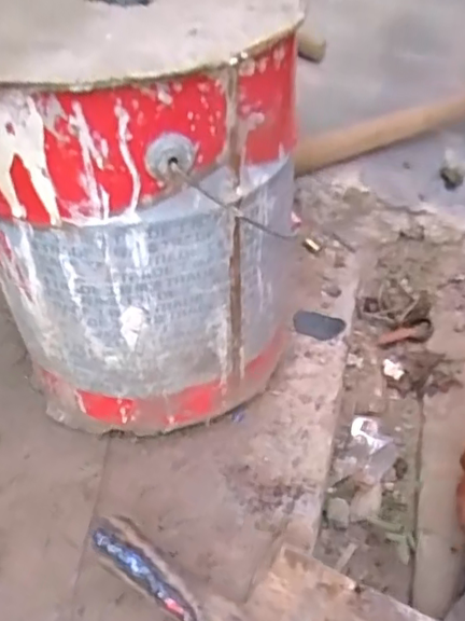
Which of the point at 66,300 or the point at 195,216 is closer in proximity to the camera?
the point at 195,216

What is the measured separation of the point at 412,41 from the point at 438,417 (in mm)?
790

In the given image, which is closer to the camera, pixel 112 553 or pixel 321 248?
pixel 112 553

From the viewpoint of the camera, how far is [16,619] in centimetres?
51.3

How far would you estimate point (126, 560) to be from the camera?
0.482 meters

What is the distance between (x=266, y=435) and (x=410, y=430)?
0.154 meters

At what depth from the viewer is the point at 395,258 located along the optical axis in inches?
32.11

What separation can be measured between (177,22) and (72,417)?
14.37 inches

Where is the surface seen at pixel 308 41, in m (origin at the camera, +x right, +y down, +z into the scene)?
(0.105, -0.373, 0.950)

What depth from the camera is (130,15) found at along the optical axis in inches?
17.95

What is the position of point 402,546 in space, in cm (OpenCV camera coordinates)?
(14.4, 20.0, 54.3)

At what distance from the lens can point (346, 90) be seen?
3.179 ft

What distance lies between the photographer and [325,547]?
1.959 ft

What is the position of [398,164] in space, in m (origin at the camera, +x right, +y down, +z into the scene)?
(0.209, -0.182, 0.848)

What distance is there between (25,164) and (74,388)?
0.239m

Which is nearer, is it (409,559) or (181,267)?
(181,267)

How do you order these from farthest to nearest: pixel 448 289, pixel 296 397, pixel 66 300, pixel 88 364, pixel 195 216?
pixel 448 289, pixel 296 397, pixel 88 364, pixel 66 300, pixel 195 216

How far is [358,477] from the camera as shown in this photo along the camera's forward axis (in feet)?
2.049

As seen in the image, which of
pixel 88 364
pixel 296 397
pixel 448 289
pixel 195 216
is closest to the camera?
pixel 195 216

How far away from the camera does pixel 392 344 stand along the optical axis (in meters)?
0.727

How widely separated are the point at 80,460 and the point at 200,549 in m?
0.147

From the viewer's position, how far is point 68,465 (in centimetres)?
61.2

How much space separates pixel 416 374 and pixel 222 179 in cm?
35.7
